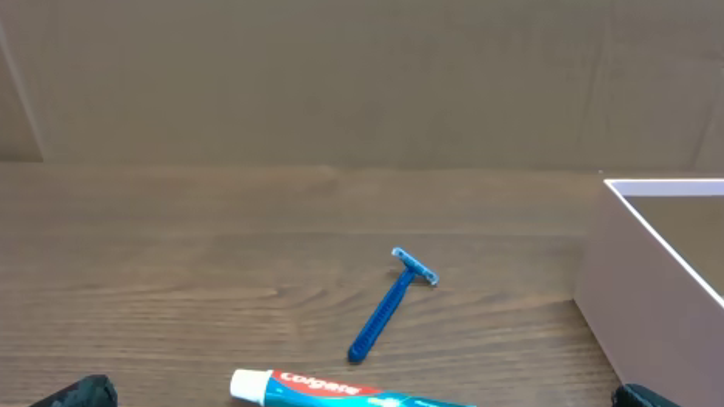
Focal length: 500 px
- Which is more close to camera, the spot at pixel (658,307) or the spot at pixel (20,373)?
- the spot at pixel (658,307)
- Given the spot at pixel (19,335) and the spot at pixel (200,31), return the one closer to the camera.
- the spot at pixel (19,335)
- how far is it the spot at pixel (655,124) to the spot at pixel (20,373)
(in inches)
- 25.8 inches
